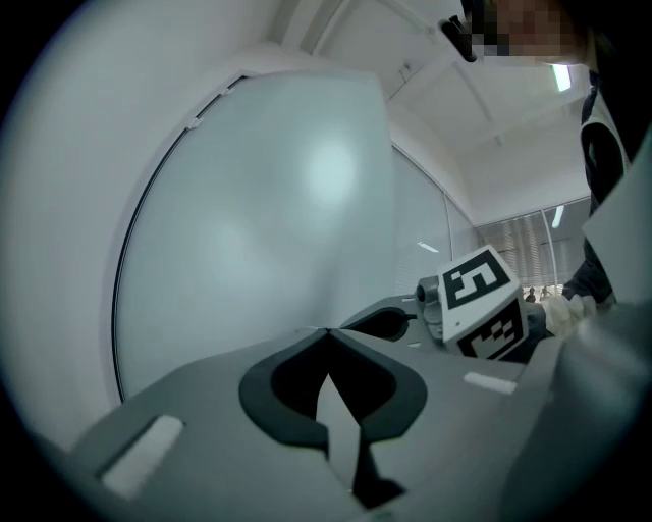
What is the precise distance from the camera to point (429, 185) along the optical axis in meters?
1.202

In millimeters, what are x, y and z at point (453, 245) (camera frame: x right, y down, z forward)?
(1270, -136, 1284)

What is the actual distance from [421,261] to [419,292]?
999mm

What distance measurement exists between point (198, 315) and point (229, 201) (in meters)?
0.175

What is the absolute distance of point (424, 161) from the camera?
124.5 cm

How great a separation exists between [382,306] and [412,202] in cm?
110.4

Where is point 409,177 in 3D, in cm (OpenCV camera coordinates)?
(64.0, -63.2, 103.9)

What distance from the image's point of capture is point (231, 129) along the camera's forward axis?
0.687 feet

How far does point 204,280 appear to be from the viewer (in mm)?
182

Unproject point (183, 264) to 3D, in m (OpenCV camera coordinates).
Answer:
(-0.201, 0.008, 0.171)

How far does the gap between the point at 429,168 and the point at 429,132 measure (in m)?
0.997

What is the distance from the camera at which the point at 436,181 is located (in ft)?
4.240

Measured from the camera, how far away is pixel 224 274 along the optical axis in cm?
19.5

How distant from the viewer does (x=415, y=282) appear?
0.908m

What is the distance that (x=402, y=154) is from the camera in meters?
1.064

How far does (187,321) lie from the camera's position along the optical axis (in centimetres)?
16.5
